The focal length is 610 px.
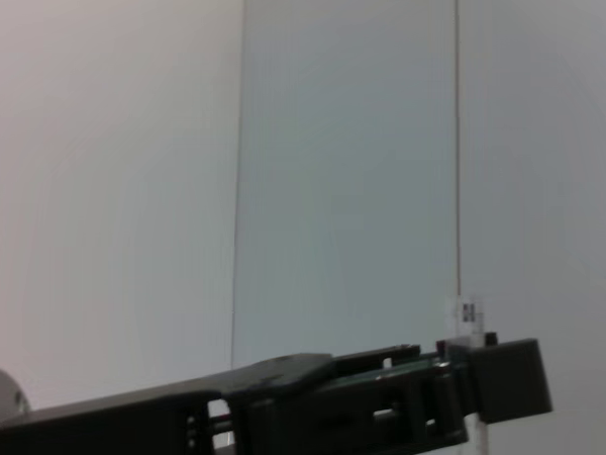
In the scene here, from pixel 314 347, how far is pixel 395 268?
0.158m

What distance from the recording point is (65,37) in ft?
2.412

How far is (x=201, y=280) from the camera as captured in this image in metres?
0.824

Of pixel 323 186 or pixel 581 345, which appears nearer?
pixel 581 345

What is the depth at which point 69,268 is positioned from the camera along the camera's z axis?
723 millimetres

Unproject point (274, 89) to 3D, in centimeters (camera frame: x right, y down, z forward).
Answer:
(-3.8, -18.4, 81.8)

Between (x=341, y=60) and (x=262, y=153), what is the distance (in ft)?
0.605

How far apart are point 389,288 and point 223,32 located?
0.468 m

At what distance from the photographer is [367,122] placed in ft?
2.165

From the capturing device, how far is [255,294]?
815mm

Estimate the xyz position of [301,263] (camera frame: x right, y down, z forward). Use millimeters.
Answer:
(-2, 43, 734)

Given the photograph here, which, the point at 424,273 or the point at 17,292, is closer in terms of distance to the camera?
the point at 424,273

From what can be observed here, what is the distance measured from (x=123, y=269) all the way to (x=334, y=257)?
270 mm

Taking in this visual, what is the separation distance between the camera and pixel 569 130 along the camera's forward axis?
46.5cm

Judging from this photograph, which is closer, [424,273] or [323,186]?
[424,273]

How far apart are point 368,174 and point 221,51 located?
34.0cm

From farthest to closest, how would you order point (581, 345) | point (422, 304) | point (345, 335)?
point (345, 335) → point (422, 304) → point (581, 345)

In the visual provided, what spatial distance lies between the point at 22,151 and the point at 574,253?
58.2 cm

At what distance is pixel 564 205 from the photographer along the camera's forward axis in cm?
46.2

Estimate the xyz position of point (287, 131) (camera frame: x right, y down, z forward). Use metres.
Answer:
(-0.020, -0.122, 0.785)

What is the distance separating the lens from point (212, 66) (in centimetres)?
85.4

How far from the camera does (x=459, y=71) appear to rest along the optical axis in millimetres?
563

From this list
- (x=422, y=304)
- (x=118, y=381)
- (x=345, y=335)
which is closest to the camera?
(x=422, y=304)
